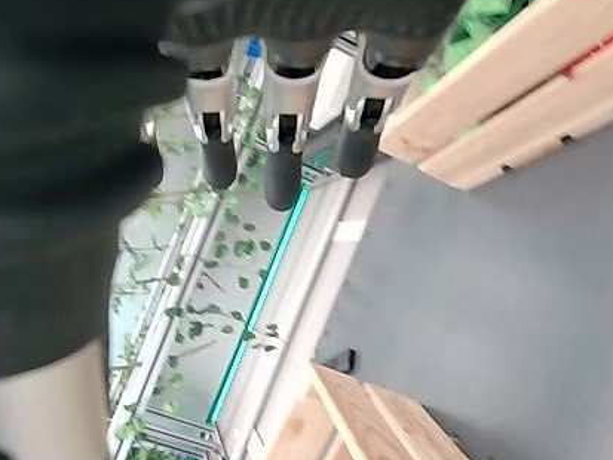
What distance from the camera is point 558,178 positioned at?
507 millimetres

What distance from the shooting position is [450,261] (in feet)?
2.035

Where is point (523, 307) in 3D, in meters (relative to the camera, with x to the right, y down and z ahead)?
(0.195, 0.074, 0.470)

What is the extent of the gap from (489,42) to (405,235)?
382 millimetres

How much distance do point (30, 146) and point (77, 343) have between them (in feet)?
0.089

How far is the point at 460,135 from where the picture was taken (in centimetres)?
56.1

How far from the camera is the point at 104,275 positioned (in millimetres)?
60

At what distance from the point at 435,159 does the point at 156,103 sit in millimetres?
581

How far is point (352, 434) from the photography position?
0.349m

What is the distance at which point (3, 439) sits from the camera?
5.5 cm

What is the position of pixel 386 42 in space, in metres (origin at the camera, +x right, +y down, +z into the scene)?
(0.016, -0.039, 0.110)

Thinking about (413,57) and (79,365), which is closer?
(79,365)

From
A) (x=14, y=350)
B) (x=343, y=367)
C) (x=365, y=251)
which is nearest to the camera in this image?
(x=14, y=350)

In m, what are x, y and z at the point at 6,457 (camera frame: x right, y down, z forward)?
(-0.041, 0.031, 0.056)

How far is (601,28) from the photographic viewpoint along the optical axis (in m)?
0.385

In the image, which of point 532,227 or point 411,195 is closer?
point 532,227

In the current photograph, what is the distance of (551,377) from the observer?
40.2 centimetres

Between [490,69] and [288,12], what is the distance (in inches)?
16.45

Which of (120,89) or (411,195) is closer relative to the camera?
(120,89)

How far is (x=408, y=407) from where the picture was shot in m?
0.505

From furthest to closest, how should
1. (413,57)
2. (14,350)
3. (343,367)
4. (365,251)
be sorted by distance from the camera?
1. (365,251)
2. (343,367)
3. (413,57)
4. (14,350)

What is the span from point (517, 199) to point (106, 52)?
1.831 ft

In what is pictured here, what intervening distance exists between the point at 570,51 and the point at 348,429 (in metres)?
0.331
